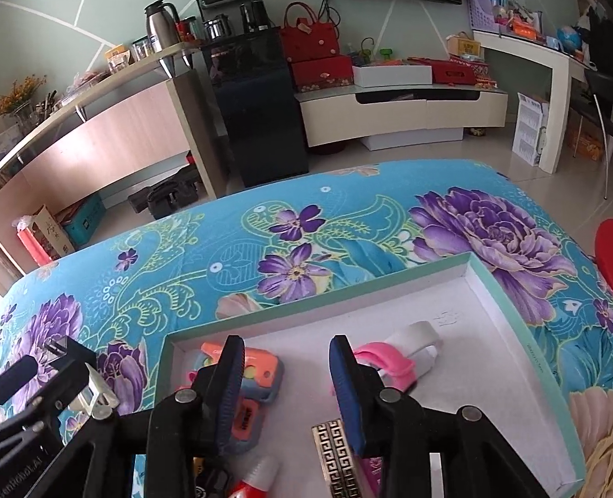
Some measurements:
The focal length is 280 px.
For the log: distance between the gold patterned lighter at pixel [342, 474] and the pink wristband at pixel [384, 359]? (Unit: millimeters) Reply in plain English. ~80 mm
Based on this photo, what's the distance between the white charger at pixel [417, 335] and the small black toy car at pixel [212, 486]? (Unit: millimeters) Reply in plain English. Around 167 mm, point to point.
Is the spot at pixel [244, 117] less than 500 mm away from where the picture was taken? no
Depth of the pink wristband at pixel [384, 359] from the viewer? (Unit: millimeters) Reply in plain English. 146 mm or so.
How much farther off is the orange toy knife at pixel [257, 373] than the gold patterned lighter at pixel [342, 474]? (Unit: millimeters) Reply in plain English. About 58 mm.
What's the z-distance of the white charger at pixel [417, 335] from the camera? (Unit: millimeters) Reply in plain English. Close to 164 mm.
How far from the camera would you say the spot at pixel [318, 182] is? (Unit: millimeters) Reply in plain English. 390 mm, roughly.
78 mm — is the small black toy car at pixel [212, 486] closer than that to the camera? no
